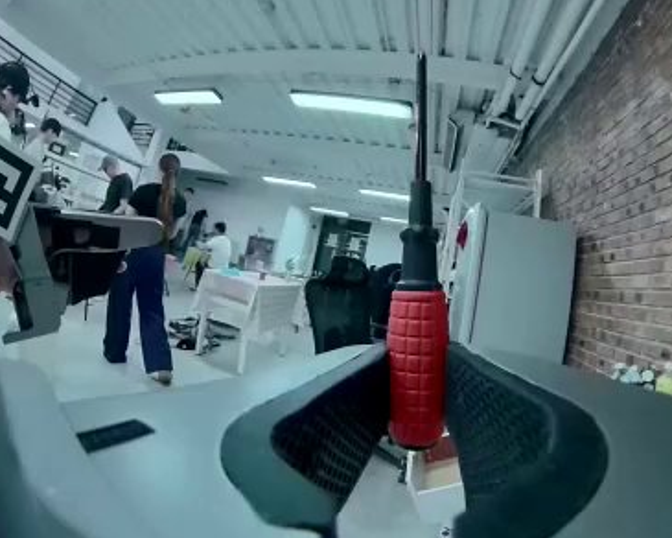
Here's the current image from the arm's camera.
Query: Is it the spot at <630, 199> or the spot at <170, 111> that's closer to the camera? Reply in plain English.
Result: The spot at <630, 199> is closest.
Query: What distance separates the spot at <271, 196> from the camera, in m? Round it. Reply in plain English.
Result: The camera is 5.0 meters from the spot at <271, 196>.
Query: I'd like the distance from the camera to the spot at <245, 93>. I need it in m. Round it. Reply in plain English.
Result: About 3.2 meters.
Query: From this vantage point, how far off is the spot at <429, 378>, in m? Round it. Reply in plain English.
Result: Somewhere near 0.1 meters.
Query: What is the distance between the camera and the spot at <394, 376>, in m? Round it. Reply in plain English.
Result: The depth is 0.1 meters.
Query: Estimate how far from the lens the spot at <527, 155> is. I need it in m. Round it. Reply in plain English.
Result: It's roughly 1.9 meters from the lens.
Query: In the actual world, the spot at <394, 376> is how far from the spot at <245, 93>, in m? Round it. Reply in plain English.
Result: The distance is about 3.9 meters.
